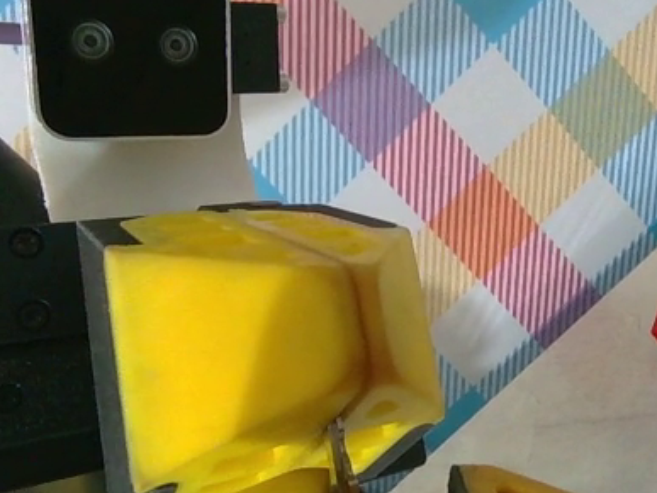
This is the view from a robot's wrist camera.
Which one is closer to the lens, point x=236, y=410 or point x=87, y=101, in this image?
point x=236, y=410
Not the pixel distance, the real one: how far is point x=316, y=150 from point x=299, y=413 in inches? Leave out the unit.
24.4
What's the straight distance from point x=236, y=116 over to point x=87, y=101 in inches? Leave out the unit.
1.4
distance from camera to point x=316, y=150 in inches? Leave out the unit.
27.1
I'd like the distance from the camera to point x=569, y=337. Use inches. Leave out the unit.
25.0
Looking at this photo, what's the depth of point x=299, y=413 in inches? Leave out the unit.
3.2
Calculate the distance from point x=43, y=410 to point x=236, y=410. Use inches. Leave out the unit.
2.8
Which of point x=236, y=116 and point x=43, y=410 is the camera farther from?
point x=236, y=116
